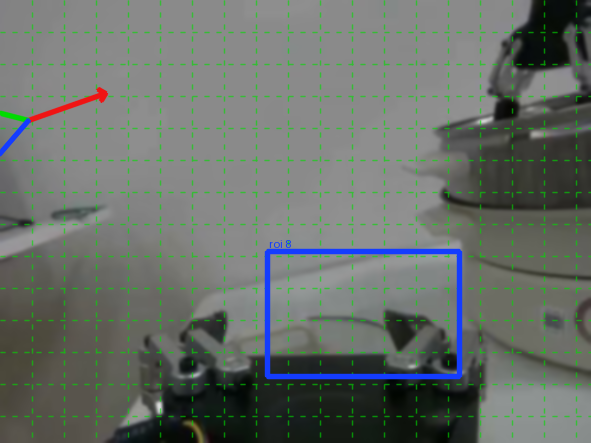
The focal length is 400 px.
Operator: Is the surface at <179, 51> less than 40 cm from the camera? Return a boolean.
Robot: False
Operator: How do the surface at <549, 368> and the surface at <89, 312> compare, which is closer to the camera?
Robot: It looks like the surface at <549, 368> is nearer.
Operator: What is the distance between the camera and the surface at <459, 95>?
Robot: Maybe 69.1 cm.
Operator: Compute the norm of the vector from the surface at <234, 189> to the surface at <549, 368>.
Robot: Roughly 55.7 cm.
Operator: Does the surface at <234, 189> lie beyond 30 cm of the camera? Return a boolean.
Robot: True
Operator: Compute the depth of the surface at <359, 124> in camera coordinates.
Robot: It's roughly 71.1 cm from the lens.
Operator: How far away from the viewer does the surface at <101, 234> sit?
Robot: I'd estimate 78.1 cm.
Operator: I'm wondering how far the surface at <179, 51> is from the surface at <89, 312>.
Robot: Somewhere around 55.5 cm.
